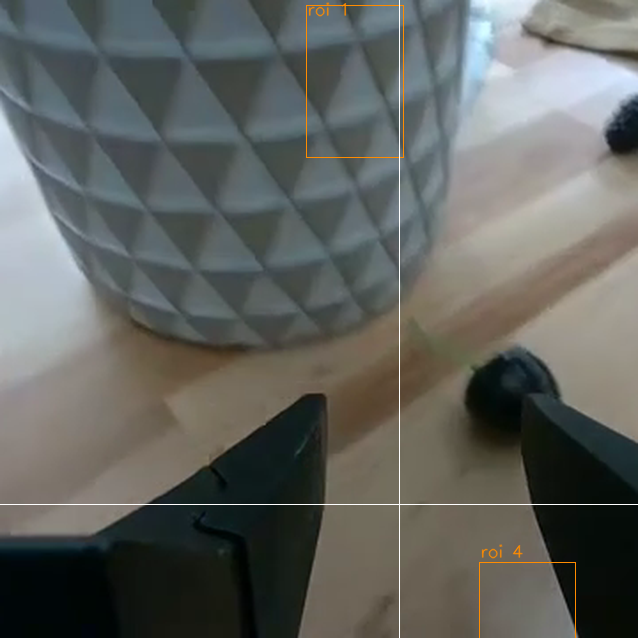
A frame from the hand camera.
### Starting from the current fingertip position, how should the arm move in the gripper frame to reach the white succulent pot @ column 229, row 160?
4.3cm left, then 4.6cm up, then 3.1cm forward

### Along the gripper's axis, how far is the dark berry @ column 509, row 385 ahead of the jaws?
Approximately 3.5cm

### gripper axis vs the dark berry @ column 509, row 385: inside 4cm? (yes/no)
Yes

